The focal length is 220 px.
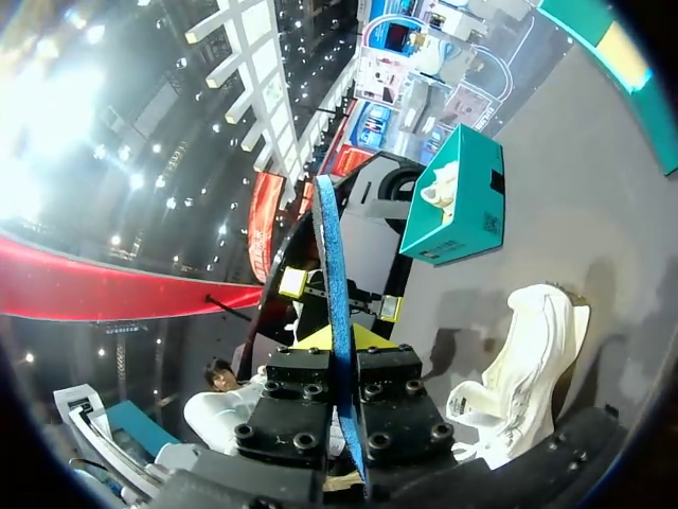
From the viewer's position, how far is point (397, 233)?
2823mm

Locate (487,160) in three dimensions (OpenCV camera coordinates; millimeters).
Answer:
(354, -205, 441)

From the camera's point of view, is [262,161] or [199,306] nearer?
[199,306]

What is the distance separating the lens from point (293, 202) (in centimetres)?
654.0

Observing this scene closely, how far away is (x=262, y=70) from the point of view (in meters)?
4.745

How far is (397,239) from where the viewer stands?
9.217 feet

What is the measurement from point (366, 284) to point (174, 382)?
21.903ft

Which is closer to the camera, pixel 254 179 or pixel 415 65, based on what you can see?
pixel 415 65

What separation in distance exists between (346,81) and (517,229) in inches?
340.14

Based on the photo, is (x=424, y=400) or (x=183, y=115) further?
(x=183, y=115)

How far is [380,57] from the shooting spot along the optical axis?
15.873 feet

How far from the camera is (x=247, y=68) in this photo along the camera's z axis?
429.4 cm

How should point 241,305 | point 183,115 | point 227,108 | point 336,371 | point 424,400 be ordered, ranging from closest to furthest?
point 424,400 → point 336,371 → point 183,115 → point 227,108 → point 241,305

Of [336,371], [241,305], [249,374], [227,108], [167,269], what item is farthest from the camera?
[241,305]

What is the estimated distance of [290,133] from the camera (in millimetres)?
6567

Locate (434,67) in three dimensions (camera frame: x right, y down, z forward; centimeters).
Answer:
(236.7, -458.7, 412.5)

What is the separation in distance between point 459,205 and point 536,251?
0.184 meters

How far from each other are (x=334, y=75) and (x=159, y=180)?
6688 millimetres

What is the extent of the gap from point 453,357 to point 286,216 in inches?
251.11

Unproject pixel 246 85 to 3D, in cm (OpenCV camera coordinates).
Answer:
(-269.9, -440.2, 465.4)

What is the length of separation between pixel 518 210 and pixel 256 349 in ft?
9.711

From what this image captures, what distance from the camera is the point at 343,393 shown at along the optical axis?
83mm

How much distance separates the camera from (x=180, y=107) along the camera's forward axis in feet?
11.405
